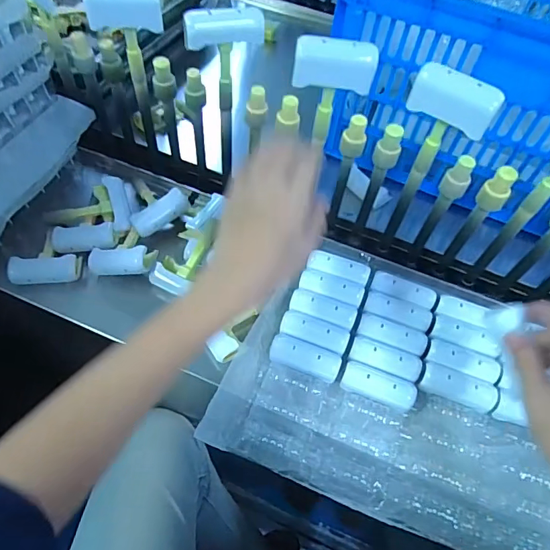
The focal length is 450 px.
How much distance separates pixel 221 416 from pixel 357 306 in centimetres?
19.7

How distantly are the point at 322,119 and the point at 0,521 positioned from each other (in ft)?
1.418

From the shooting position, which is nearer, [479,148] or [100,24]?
[100,24]

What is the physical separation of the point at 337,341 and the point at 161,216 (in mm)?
274

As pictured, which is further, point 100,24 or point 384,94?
point 384,94

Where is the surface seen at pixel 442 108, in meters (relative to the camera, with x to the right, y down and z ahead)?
(0.155, -0.153, 0.416)

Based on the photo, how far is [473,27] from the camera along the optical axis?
0.506m

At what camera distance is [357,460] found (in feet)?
1.477

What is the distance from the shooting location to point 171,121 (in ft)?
1.877

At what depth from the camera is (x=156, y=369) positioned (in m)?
0.353

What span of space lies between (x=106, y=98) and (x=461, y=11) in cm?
44.5

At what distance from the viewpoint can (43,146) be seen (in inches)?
21.94

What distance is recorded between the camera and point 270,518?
1.130 metres

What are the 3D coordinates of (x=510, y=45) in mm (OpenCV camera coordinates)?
(262, -255, 502)

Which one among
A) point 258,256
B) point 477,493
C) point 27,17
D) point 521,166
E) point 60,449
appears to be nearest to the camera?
point 60,449

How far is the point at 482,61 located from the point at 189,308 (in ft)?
1.474

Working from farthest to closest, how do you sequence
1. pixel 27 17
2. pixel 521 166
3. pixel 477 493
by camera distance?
pixel 521 166
pixel 27 17
pixel 477 493

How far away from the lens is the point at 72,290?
0.559 metres

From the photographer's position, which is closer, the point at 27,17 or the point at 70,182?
the point at 27,17

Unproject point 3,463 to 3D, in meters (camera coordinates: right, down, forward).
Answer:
(-0.172, 0.119, 0.279)

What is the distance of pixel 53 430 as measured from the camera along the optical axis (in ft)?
0.989

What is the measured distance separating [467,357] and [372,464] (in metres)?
0.155

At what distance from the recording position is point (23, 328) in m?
0.813
